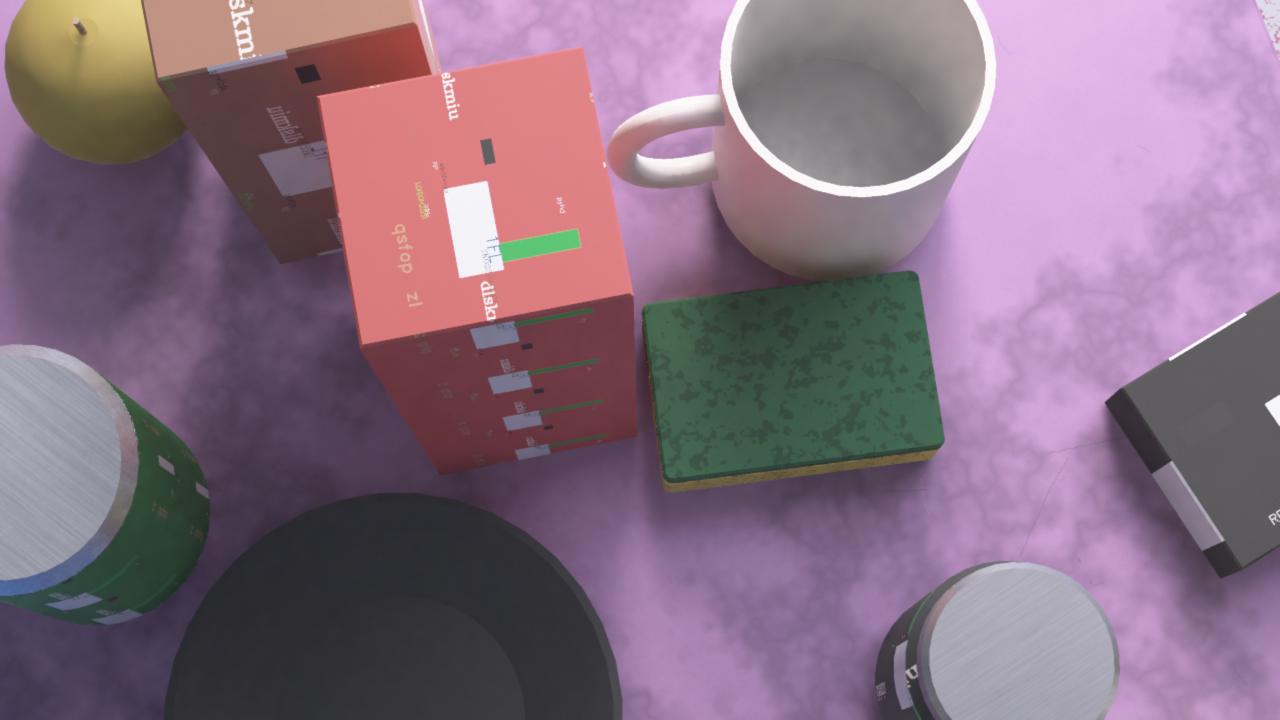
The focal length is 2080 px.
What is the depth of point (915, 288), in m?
0.70
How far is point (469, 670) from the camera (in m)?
0.69
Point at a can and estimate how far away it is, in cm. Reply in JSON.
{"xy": [90, 494], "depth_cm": 59.9}
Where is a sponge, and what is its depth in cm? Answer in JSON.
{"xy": [791, 381], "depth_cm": 68.9}
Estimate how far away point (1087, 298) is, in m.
0.72
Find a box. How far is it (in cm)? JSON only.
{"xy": [487, 258], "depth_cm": 51.7}
